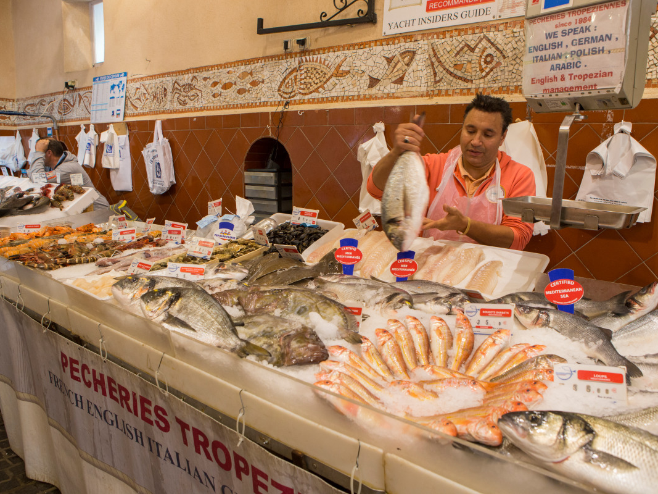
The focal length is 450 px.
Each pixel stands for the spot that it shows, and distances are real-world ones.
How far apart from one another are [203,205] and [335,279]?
455cm

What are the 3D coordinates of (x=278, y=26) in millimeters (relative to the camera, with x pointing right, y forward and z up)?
(-574, 5125, 2506)

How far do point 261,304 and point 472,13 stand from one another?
10.5ft

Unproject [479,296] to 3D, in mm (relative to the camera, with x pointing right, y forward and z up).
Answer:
(718, 2114, -236)

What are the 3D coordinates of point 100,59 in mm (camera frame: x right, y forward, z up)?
(-4398, 8784, 3614)

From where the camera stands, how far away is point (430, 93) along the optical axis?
13.4 feet

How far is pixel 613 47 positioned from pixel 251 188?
4.58 meters

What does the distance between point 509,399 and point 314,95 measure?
170 inches

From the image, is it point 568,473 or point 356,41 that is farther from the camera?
point 356,41

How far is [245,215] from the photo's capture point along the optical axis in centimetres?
464

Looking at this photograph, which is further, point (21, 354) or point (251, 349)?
point (21, 354)

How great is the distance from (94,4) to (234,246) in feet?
26.3

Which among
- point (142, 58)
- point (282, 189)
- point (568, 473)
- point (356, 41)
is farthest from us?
point (142, 58)

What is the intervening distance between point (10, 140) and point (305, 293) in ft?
35.0

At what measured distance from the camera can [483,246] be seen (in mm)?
2765

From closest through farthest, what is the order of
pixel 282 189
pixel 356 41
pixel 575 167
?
1. pixel 575 167
2. pixel 356 41
3. pixel 282 189

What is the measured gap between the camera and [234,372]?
152cm

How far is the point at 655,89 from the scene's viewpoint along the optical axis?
10.1 feet

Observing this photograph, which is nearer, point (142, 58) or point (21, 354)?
point (21, 354)

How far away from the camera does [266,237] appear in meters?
3.61

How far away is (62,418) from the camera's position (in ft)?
8.46

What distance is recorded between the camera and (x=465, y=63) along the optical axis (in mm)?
3851

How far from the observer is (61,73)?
893cm
